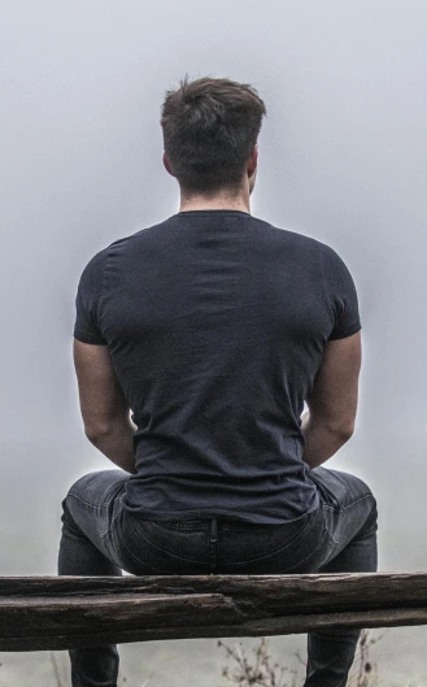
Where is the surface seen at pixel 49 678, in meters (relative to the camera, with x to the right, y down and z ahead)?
(-1.03, 2.11, 7.50)

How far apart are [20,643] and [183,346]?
95cm

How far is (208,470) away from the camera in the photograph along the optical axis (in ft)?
11.1

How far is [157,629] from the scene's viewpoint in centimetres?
330

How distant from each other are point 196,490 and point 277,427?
29 centimetres

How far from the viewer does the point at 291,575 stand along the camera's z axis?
3304 millimetres

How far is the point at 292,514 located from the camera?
3422 millimetres

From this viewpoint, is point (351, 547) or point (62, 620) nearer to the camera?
point (62, 620)

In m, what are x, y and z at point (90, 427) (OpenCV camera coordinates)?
(-0.38, 0.26, 3.70)

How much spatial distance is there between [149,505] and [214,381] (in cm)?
40

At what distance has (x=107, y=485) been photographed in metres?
3.68

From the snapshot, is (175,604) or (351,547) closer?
(175,604)

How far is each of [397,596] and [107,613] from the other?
32.4 inches

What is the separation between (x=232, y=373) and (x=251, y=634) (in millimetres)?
734

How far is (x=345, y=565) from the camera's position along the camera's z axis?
3821 mm

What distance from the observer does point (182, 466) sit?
3.40 m

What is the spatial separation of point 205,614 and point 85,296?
1.00 metres

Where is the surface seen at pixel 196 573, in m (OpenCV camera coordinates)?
(-0.05, 0.66, 3.45)

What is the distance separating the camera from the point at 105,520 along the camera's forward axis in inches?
140

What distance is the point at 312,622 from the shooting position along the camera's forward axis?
3.36m
